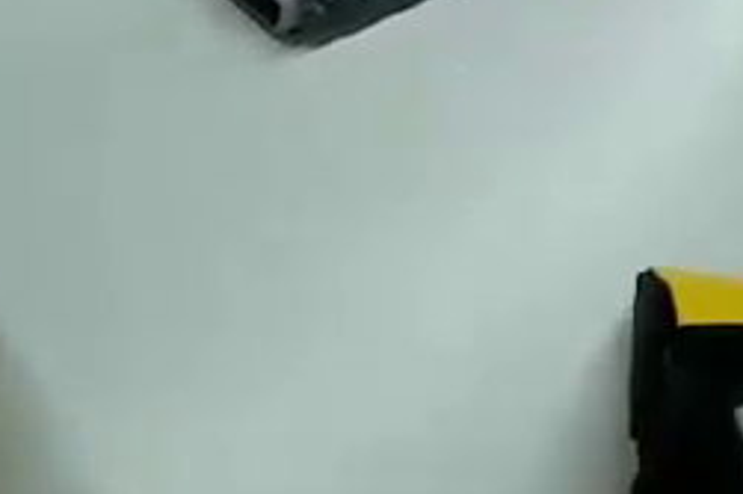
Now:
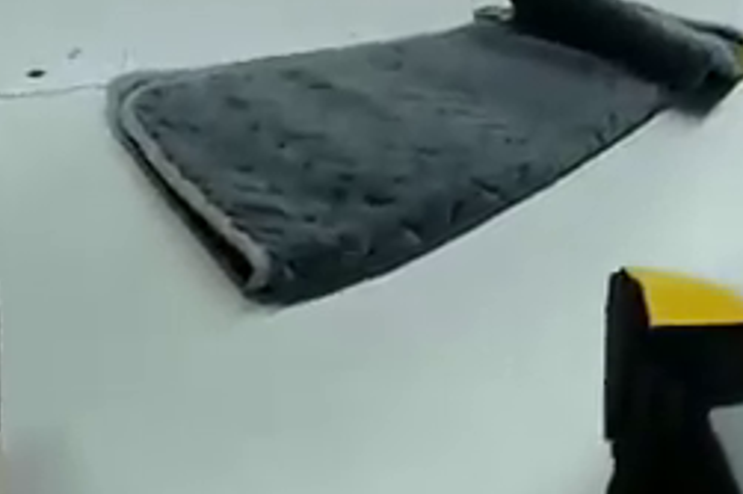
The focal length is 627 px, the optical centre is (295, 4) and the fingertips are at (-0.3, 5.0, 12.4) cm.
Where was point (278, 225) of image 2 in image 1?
out of view
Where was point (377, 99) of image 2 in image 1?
out of view
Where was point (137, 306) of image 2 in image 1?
[164, 65]
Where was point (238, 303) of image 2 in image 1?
[266, 44]
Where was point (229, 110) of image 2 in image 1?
out of view
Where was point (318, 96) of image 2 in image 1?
out of view
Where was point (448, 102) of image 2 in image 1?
out of view
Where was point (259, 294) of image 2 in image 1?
[288, 35]
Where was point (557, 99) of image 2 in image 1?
out of view
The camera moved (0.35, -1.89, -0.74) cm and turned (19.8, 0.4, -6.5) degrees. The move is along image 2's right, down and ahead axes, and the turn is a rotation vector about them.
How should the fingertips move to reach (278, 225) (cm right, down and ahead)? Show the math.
In image 1: out of view, so can't triangulate
Depth ≈ 20.5 cm
Right of the camera ≈ -0.6 cm
Down from the camera ≈ 7.6 cm
Offset = (right, down, depth) - fingertips = (-0.6, 7.6, 20.5) - (-0.3, 5.0, 12.4) = (-0.3, 2.6, 8.1) cm
Between the fingers? no
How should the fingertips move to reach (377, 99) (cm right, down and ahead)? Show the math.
In image 1: out of view, so can't triangulate
Depth ≈ 32.0 cm
Right of the camera = (x - centre x) × depth / focal length = (377 - 295) × 32.0 / 627 = 4.2 cm
Down from the camera = (y - centre y) × depth / focal length = (99 - 4) × 32.0 / 627 = 4.8 cm
Offset = (right, down, depth) - fingertips = (4.2, 4.8, 32.0) - (-0.3, 5.0, 12.4) = (4.5, -0.2, 19.6) cm
Between the fingers? no
